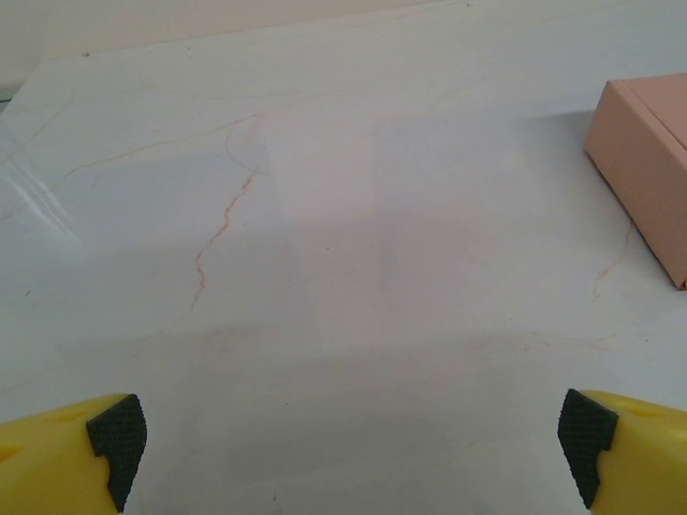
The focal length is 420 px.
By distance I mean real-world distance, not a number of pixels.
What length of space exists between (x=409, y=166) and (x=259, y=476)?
177 mm

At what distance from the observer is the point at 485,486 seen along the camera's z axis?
0.140m

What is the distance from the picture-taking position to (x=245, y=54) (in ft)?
1.189

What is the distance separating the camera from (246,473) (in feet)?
0.489

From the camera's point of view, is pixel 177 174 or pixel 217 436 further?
pixel 177 174

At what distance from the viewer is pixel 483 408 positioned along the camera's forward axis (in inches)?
6.14

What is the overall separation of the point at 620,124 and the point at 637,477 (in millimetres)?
189

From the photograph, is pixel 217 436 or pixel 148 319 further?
pixel 148 319

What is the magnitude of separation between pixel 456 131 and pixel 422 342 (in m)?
0.150

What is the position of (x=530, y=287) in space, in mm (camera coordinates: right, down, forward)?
(83, 13, 187)

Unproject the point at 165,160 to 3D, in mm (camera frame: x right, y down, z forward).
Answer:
(-117, -63, 275)

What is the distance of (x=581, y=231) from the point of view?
0.670ft

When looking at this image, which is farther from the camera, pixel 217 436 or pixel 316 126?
pixel 316 126

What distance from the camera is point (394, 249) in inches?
8.20

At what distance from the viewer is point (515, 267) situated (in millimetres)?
195

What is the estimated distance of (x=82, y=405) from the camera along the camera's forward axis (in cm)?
8.6

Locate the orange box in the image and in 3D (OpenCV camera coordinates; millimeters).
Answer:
[649, 161], at (136, -42, 186)

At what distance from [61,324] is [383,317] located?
0.152 meters
